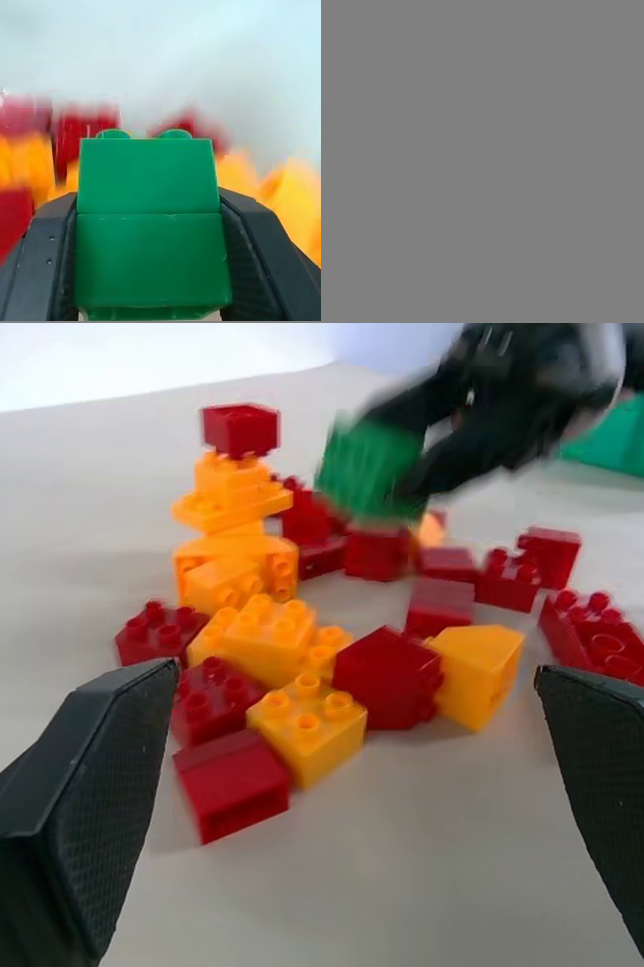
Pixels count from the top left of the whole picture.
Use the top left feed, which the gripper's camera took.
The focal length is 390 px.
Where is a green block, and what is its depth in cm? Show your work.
Pixel: (149, 224)
Edge pixels: (152, 215), (153, 319)
Size in the image = sqrt((153 - 152)^2 + (319 - 215)^2) = 104 px
Physical size: about 2.3 cm
Depth = focal length * physical size / size in the image = 390 * 2.3 / 104 = 8.6 cm
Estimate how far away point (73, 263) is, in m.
0.076
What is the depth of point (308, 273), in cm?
6.5
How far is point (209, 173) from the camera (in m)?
0.090
